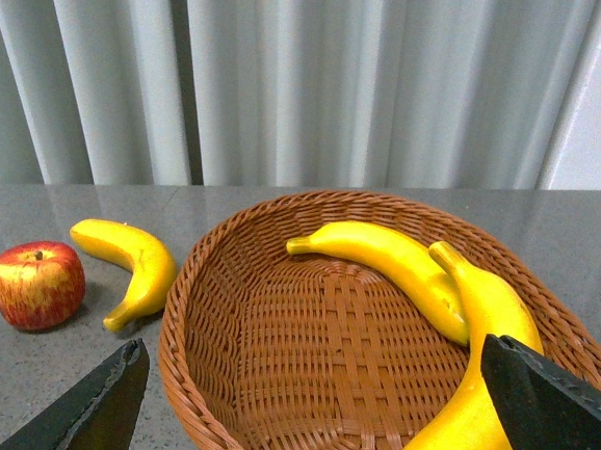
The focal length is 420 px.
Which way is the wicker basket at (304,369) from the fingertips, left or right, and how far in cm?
Right: 1.6 cm
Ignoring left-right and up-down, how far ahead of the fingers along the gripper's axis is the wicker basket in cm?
13.7 cm
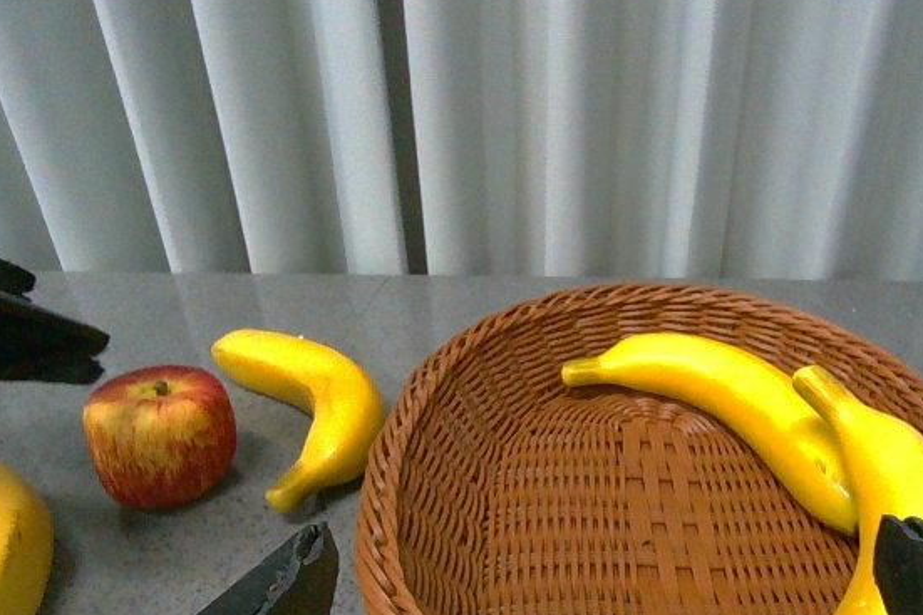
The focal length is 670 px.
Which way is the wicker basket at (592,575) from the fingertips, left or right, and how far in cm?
Right: 1.7 cm
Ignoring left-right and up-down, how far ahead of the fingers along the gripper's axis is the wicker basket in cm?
13.3 cm
